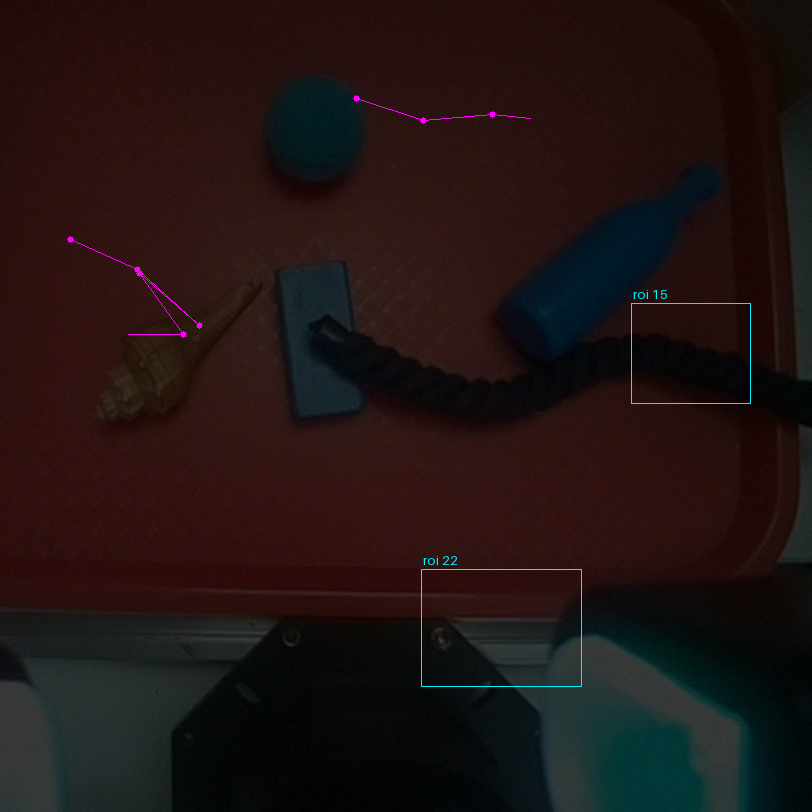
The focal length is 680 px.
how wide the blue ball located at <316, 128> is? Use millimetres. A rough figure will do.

Roughly 39mm.

